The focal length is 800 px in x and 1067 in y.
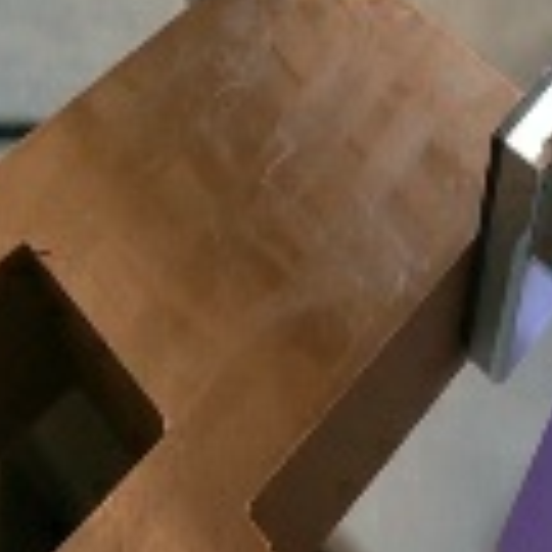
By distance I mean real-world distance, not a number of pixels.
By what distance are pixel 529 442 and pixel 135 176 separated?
0.853 feet

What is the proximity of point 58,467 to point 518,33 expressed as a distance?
456 millimetres

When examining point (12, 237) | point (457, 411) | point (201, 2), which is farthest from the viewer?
point (457, 411)

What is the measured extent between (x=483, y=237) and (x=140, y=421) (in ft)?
0.17

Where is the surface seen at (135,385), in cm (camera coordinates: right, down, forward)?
(-1.8, 1.1, 10.3)

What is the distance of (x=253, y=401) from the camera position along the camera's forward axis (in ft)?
0.33

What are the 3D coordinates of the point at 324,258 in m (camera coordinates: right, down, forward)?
(0.007, -0.002, 0.110)

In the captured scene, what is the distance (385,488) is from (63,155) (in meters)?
0.17

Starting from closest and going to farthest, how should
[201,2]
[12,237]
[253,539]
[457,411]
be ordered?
[253,539], [12,237], [201,2], [457,411]

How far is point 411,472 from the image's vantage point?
27.9 centimetres

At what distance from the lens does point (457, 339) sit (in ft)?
0.41

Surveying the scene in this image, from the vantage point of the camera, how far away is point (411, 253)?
0.11 meters

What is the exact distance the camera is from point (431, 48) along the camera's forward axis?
130 mm

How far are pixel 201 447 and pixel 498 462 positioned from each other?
9.34 inches

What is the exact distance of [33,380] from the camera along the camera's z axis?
0.419ft

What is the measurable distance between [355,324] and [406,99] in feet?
0.11

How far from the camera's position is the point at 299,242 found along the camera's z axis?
0.366 ft

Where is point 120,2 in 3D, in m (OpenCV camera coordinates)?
(-0.078, -0.104, 0.419)

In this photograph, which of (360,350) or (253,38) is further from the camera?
(253,38)

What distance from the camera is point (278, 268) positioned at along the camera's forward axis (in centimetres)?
11.0

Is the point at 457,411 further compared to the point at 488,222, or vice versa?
the point at 457,411

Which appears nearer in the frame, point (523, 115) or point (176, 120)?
point (523, 115)

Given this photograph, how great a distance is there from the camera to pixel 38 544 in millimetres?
182
